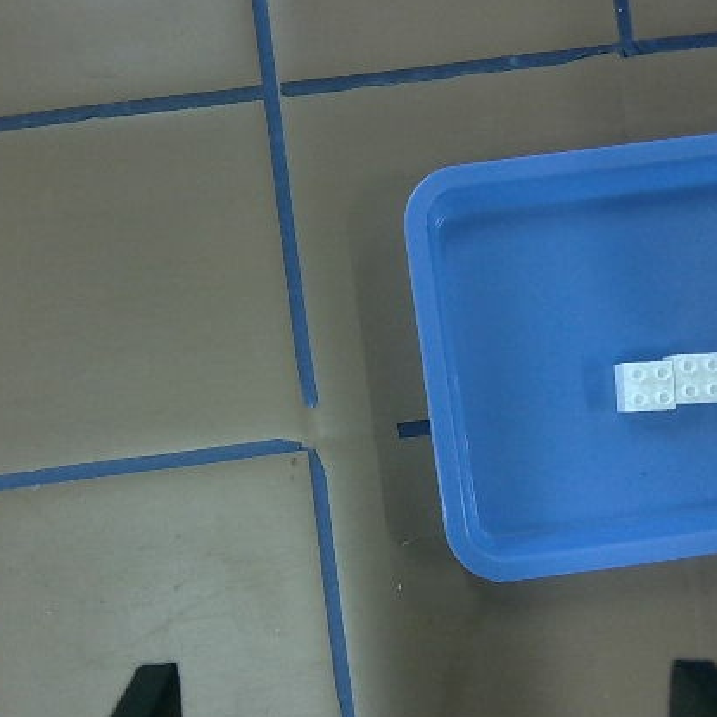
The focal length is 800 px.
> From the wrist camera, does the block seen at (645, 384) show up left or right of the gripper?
right
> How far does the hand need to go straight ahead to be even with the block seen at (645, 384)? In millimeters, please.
360
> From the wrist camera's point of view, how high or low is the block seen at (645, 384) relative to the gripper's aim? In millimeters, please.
19 up
